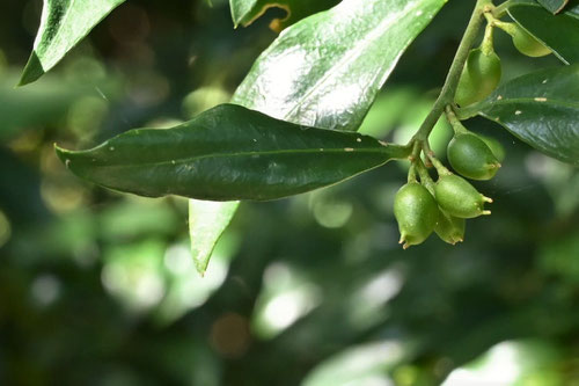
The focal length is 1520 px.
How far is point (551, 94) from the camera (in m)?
0.253
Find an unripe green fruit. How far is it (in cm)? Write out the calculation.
Position in the image: (415, 213)
Edge pixels: (415, 182), (415, 244)
Span in pixels = 244 - 182 = 62 px
Actual span ≈ 1.0 cm
Depth = focal length · actual span / span in pixels = 1520 · 1.0 / 62 = 24.5 cm
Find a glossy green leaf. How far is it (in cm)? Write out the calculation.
Position in the image: (227, 157)
Edge pixels: (64, 160), (404, 153)
Span in pixels = √((404 - 64)² + (160 - 153)²) = 340 px
Actual span ≈ 5.5 cm
Depth = focal length · actual span / span in pixels = 1520 · 5.5 / 340 = 24.6 cm
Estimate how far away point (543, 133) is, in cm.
25.2
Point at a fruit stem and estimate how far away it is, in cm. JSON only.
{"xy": [425, 176], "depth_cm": 25.7}
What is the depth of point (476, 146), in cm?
25.2
